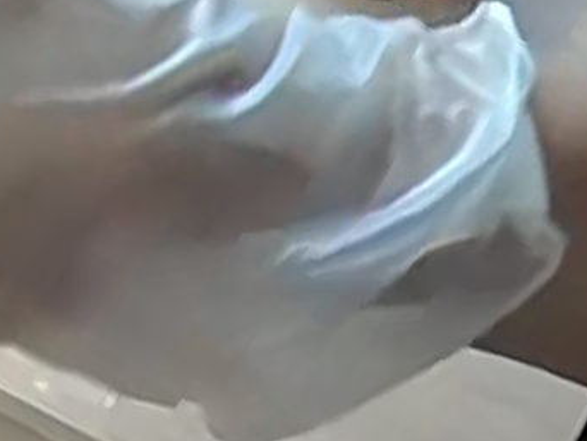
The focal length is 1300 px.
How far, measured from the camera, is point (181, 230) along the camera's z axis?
0.148 meters

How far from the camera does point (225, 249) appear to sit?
0.152 meters

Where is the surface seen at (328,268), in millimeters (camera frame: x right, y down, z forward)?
(4, 6, 159)

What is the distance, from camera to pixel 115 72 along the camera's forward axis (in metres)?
0.143

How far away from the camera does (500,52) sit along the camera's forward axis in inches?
7.37

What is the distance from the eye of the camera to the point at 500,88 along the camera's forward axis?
179mm

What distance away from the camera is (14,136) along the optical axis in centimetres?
13.7

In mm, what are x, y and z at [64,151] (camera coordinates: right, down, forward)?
(-25, -7, 139)

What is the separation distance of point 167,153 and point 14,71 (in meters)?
0.020

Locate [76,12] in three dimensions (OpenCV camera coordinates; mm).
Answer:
(-24, -23, 143)

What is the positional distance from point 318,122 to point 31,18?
3.9cm

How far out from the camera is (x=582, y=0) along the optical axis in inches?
18.99

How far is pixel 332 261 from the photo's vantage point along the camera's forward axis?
0.520 ft

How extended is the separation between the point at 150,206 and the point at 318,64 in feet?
0.100

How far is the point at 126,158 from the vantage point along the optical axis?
5.63 inches
